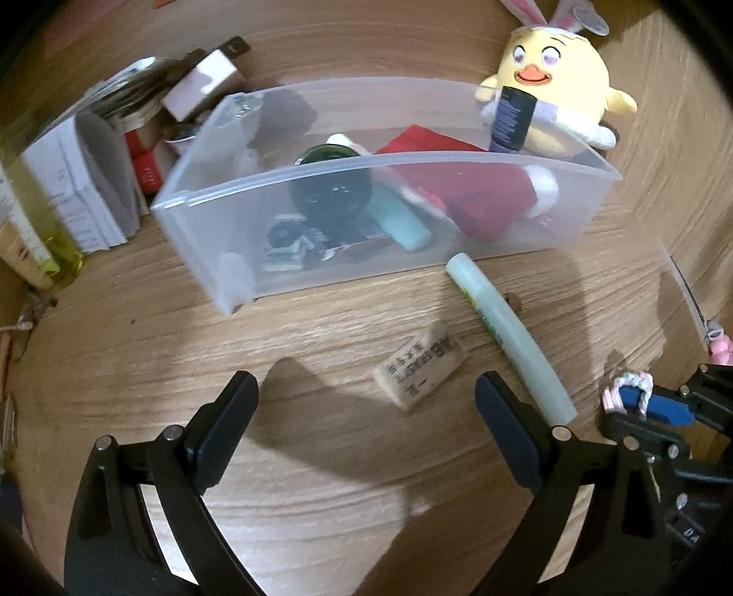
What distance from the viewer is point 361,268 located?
0.148 m

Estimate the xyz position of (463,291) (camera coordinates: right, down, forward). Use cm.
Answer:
(5.3, -0.3, 14.7)

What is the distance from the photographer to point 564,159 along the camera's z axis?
163mm

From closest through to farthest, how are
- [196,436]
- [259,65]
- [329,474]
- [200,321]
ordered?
[196,436]
[329,474]
[200,321]
[259,65]

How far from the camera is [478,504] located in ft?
0.291

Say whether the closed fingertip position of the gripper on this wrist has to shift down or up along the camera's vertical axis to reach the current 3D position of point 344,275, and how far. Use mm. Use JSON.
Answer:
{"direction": "up", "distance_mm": 46}

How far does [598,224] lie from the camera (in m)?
0.198

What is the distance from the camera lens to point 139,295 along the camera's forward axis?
0.151m

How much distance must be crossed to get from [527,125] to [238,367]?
23.4cm

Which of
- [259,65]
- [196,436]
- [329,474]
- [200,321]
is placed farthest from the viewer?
[259,65]

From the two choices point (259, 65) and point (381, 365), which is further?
point (259, 65)

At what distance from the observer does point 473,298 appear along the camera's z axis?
0.139 meters

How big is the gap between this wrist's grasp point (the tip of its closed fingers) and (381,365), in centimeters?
1.4

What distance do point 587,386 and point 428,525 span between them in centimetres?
11.1

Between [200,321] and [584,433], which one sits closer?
[584,433]

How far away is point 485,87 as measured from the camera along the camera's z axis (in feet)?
0.654

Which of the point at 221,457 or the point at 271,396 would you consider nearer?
the point at 221,457

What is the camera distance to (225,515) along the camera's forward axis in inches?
3.30

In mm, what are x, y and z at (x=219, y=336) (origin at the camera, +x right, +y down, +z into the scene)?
(-79, 22, 136)

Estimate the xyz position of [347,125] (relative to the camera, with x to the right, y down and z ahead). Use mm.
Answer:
(-17, -150, 216)

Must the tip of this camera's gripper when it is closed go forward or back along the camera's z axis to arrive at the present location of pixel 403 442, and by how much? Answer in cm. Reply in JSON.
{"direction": "back", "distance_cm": 2.3}

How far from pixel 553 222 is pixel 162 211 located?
8.14 inches

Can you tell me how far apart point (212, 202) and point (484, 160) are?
0.107 meters

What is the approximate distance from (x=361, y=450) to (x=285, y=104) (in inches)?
9.61

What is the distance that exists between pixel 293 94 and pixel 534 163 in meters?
0.187

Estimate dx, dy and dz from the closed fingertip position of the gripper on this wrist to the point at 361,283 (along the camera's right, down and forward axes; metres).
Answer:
(-0.002, -0.042, 0.025)

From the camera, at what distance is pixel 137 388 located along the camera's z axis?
11.4 centimetres
